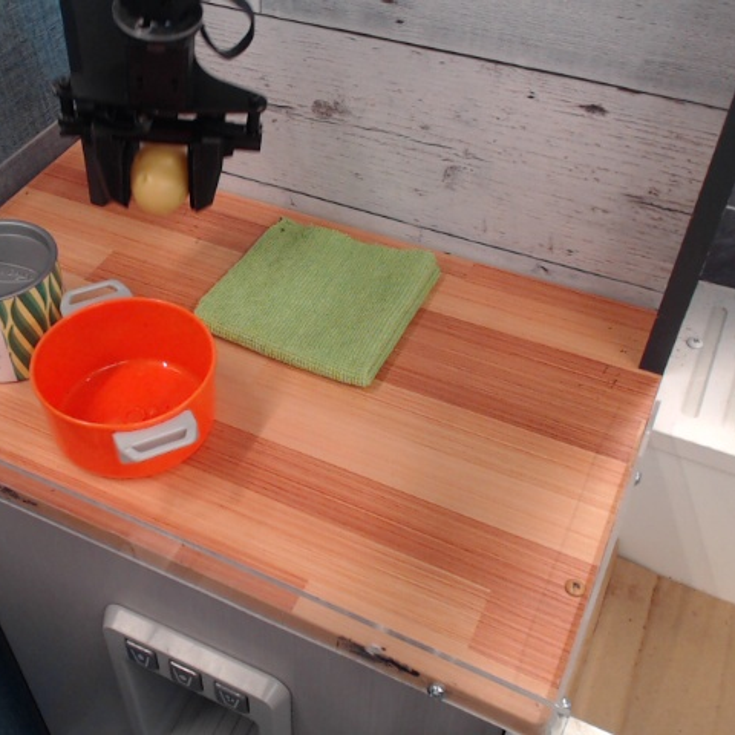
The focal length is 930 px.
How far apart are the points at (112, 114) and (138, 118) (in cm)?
1.5
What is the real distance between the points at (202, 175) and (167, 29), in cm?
8.5
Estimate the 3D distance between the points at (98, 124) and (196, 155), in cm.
4.9
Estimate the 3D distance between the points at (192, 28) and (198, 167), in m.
0.078
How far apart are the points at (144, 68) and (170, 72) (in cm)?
1.2
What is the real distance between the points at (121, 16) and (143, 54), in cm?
1.9
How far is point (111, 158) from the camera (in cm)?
46.4
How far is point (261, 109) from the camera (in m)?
0.447
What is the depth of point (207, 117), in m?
0.456
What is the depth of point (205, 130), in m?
0.455
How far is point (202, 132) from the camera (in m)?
0.460
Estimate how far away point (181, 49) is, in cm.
41.4
